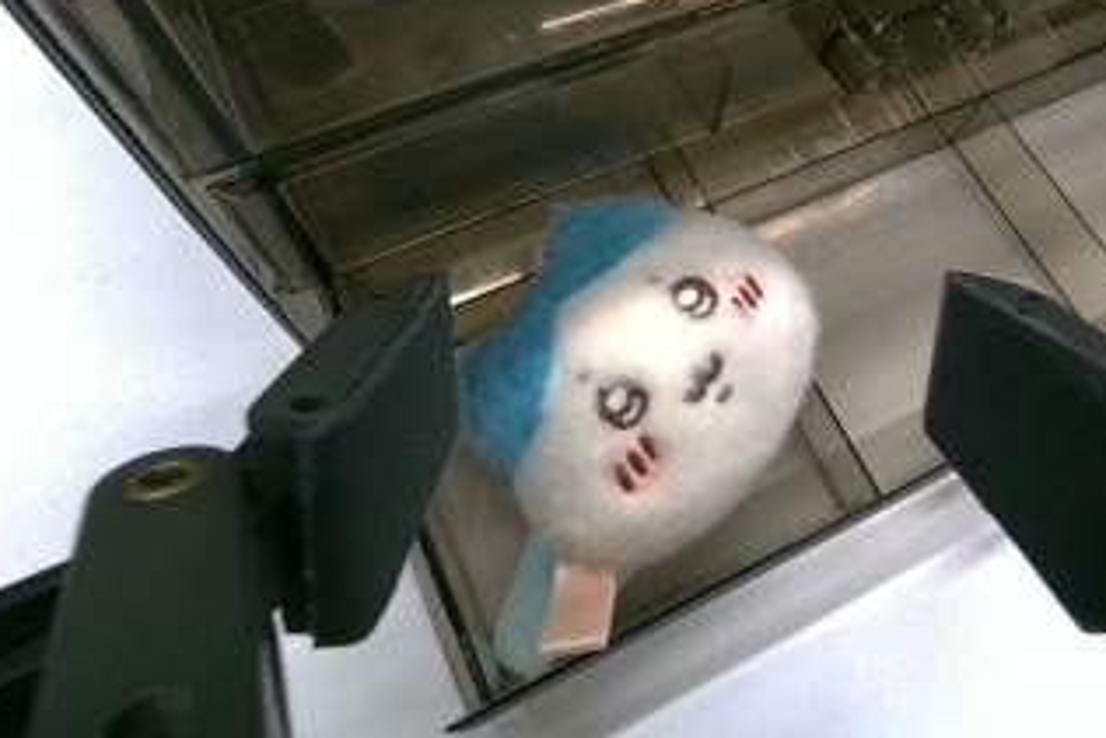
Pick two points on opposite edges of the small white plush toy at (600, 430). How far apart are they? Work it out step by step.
Real size: about 4.8 cm
Opposite edges: (470, 342), (725, 515)
Size in the image = sqrt((725 - 470)^2 + (515 - 342)^2) = 308 px
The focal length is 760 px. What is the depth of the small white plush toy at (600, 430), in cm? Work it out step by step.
Distance from the camera = focal length * real size / size in the image = 760 * 4.8 / 308 = 11.8 cm
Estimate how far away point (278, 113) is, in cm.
9.0
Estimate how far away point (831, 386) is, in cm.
16.1
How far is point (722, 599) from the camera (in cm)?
14.3
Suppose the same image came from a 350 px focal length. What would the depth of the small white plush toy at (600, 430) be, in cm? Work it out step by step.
Distance from the camera = focal length * real size / size in the image = 350 * 4.8 / 308 = 5.5 cm
